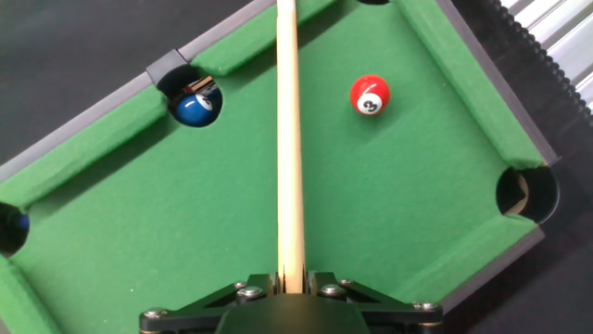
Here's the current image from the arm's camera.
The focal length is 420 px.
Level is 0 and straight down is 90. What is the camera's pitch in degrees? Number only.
86

